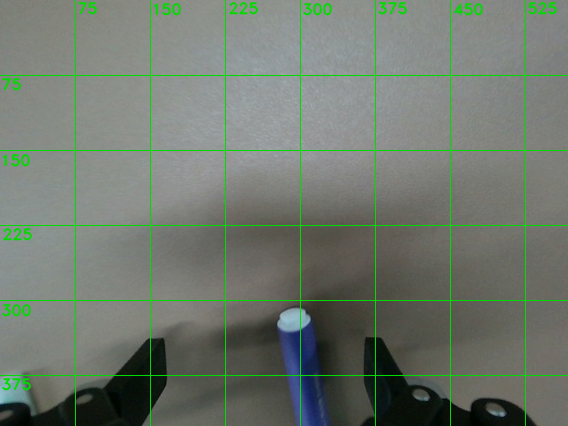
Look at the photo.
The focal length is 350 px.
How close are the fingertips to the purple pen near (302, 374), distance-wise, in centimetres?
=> around 2.4 cm
